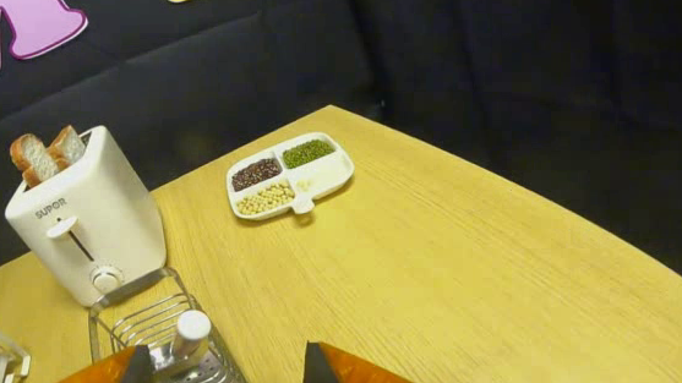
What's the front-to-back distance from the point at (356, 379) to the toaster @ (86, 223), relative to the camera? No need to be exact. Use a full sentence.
The front-to-back separation from the point at (356, 379) back to the toaster @ (86, 223) is 192 mm.
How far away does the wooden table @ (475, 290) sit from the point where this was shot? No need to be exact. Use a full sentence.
Along the camera's viewing axis, the wooden table @ (475, 290) is 280 mm out.
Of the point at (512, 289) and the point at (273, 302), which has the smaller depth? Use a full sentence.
Between the point at (512, 289) and the point at (273, 302), the one more in the foreground is the point at (512, 289).
